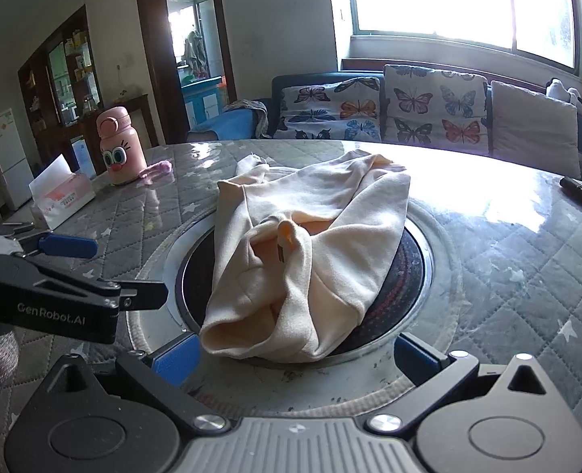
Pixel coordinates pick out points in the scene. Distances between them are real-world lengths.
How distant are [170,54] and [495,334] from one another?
3.011m

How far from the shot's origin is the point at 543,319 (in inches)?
6.89

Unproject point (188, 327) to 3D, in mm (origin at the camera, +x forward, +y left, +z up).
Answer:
(221, 82, -71)

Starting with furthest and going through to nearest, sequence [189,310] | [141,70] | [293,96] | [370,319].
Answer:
[141,70] → [293,96] → [189,310] → [370,319]

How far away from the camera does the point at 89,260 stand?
0.318 meters

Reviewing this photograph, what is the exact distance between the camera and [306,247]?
0.207m

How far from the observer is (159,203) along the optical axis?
16.47 inches

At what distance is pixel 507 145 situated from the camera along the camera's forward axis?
130.3cm

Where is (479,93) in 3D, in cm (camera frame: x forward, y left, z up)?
(128.7, -103.2, 82.7)

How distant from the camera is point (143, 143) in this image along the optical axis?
2.621 meters

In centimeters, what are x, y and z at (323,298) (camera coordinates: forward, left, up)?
(20.2, -2.2, -4.2)

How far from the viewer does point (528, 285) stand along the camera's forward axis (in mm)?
207

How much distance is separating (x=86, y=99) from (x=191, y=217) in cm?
315.5

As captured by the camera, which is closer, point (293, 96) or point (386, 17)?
point (293, 96)

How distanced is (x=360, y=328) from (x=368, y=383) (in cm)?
4.7

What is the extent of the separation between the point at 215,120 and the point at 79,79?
270.2cm

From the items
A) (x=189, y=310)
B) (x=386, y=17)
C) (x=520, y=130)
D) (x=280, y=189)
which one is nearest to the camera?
(x=189, y=310)

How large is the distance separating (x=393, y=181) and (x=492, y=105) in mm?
1579

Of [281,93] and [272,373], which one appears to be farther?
[281,93]

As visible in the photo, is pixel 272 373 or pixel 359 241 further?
pixel 359 241

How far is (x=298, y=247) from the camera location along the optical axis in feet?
0.670

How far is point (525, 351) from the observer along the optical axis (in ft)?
0.516

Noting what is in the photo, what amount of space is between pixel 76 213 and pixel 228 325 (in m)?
0.468
